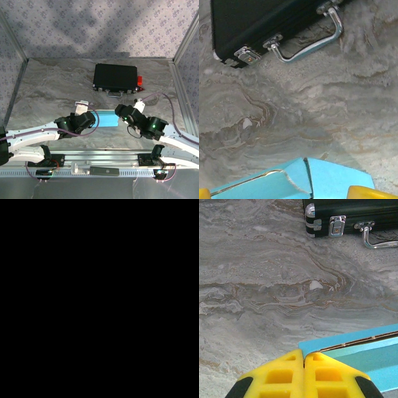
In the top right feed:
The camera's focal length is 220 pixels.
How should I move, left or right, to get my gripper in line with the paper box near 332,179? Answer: Right.
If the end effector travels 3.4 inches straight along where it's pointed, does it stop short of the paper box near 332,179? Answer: No.
